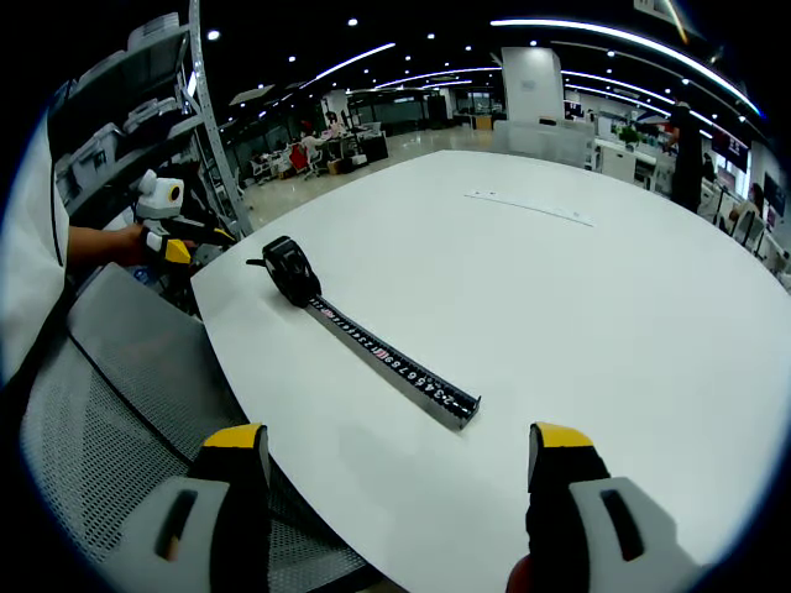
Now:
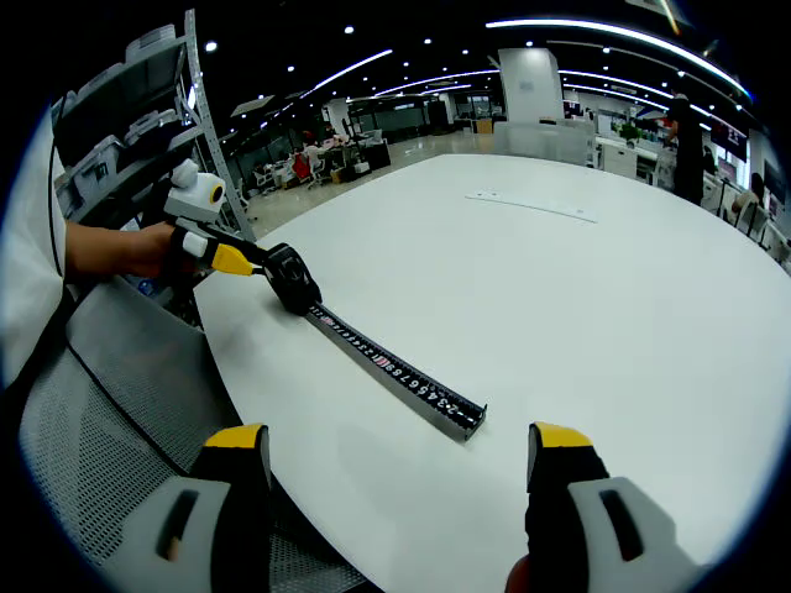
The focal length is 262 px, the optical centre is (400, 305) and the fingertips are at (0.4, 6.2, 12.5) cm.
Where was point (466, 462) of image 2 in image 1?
[461, 452]
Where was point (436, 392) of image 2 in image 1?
[433, 383]
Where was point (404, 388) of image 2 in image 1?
[403, 379]
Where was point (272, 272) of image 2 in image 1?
[274, 264]
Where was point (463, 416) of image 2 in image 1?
[458, 407]
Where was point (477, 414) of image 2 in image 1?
[471, 405]
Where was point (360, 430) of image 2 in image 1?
[359, 419]
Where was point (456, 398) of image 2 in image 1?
[452, 389]
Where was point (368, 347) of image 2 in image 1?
[368, 340]
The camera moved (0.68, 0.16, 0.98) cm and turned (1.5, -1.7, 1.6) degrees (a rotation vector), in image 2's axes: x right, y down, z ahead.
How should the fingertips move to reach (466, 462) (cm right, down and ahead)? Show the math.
Match in image 1: (461, 452)
Lens distortion: too large to triangulate
Depth by eye ~ 15.7 cm
Right of the camera ~ 4.7 cm
Down from the camera ~ 11.1 cm
Offset = (right, down, depth) - fingertips = (4.7, 11.1, 15.7) - (0.4, 6.2, 12.5) = (4.3, 4.9, 3.2) cm
Between the fingers? no
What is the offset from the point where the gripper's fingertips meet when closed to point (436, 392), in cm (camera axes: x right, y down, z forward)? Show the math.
Match in image 1: (433, 383)
Lens distortion: small
Without the rotation = (433, 383) rotated by (-1.5, 1.7, -1.6) degrees = (444, 390)
Parallax in x = 444 - 436 = 8 px, too small to triangulate
Depth by eye ~ 19.4 cm
Right of the camera ~ 2.8 cm
Down from the camera ~ 6.7 cm
Offset = (right, down, depth) - fingertips = (2.8, 6.7, 19.4) - (0.4, 6.2, 12.5) = (2.4, 0.5, 6.9) cm
Between the fingers? no
